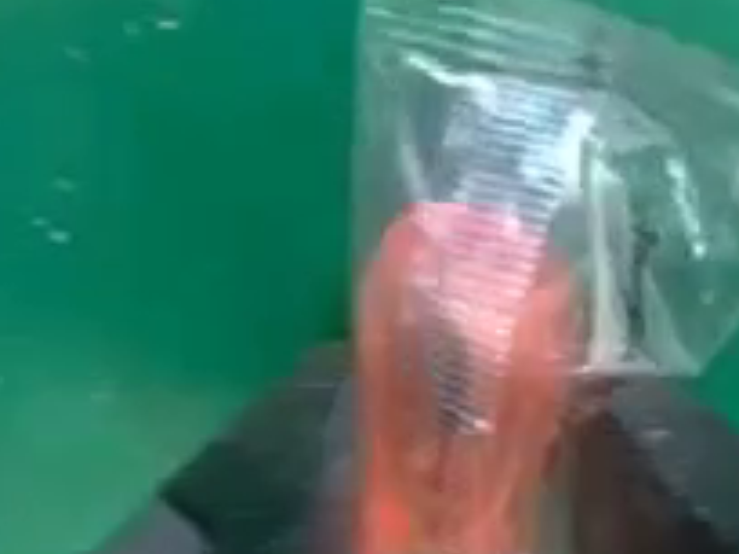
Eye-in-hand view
Depth estimate for the spot at pixel column 414, row 226, please.

9.7 cm

Depth estimate for the spot at pixel column 454, row 215, please.

9.7 cm

Depth estimate for the spot at pixel column 9, row 251, please.

10.3 cm

Depth estimate for the spot at pixel column 161, row 74, please.

9.8 cm

Depth estimate for the spot at pixel column 436, row 70, please.

9.6 cm

Depth estimate for the spot at pixel column 577, row 5, please.

9.6 cm

